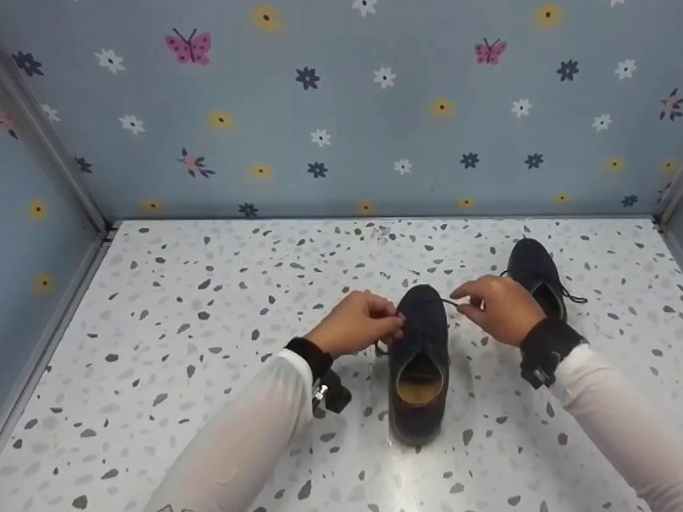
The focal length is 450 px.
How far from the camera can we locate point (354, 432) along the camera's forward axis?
2.118 feet

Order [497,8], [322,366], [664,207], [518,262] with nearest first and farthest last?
[322,366]
[497,8]
[518,262]
[664,207]

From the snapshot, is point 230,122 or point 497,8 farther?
point 230,122

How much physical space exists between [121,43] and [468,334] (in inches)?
27.45

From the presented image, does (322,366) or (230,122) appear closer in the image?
(322,366)

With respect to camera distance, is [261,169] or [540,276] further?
[261,169]

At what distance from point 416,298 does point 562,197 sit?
16.92 inches

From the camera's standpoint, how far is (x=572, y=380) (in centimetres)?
46.9

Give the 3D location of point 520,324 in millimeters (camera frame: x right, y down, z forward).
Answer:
(223, 87, 530)

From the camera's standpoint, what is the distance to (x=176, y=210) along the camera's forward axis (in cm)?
97.7

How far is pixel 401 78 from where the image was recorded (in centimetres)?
73.5

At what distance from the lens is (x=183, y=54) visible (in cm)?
73.9

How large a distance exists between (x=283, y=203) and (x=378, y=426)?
1.623ft

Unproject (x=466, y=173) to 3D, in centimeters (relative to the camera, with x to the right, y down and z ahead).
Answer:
(24.9, -16.7, 86.6)

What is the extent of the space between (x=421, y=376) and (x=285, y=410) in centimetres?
22.1

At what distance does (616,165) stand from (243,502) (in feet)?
2.832

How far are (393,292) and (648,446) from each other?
18.91 inches

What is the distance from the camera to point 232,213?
976mm

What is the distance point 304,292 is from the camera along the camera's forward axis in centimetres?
81.8

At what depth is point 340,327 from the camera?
57.9cm

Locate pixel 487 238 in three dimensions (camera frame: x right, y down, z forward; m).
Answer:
(0.295, -0.037, 0.871)

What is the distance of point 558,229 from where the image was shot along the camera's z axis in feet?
2.871

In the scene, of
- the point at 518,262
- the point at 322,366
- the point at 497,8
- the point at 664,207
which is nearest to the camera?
the point at 322,366
